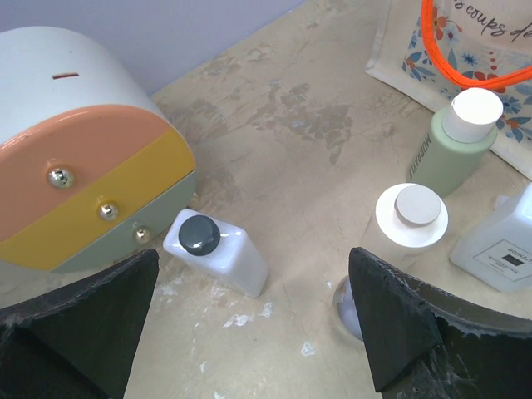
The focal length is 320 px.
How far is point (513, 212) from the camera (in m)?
0.280
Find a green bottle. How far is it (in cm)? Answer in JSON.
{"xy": [462, 132], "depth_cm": 33.5}
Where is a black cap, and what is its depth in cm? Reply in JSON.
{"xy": [198, 232], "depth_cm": 28.4}
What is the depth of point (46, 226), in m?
0.330
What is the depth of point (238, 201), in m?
0.495
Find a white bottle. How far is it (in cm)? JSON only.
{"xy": [214, 247], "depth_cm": 29.0}
